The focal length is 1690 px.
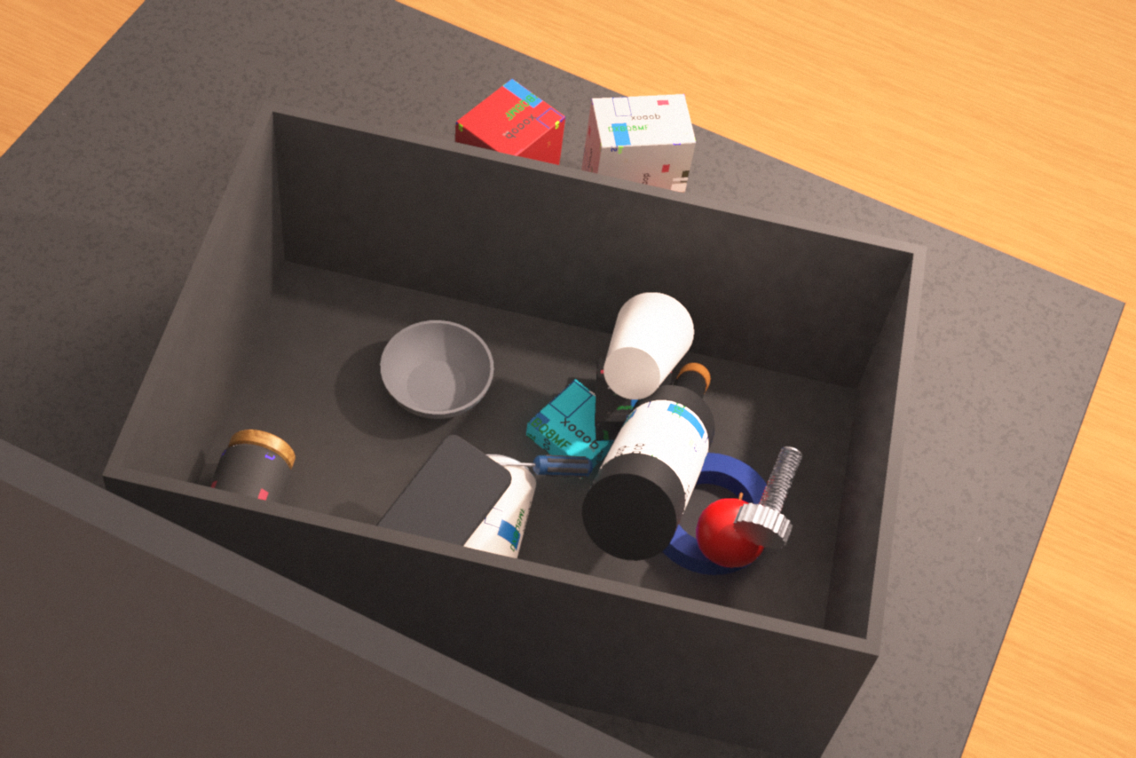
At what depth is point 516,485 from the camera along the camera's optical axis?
4.893ft

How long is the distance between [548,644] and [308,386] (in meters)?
0.391

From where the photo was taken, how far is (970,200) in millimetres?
2810

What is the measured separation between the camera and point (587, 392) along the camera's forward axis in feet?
5.239

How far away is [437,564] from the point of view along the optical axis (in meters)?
1.288

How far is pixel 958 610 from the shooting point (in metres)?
1.534

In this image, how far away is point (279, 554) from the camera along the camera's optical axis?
4.366ft

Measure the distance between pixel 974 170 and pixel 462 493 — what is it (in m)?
1.646

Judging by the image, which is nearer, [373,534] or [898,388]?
[373,534]

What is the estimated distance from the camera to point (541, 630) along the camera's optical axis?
1.343m

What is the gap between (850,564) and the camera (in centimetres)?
143.1

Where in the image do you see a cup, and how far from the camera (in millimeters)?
(646, 344), 1455 millimeters

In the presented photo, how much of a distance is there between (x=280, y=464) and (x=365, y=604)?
183 mm

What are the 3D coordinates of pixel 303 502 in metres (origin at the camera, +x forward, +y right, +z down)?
(1.533, -0.240, 0.112)

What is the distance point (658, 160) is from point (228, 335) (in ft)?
1.432

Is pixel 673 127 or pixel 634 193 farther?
pixel 673 127

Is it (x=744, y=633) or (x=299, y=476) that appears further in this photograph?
(x=299, y=476)

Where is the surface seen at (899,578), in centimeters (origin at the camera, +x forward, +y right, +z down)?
(154.7, 30.3, 18.2)

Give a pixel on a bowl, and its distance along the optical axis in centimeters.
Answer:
(437, 368), 162.1 centimeters
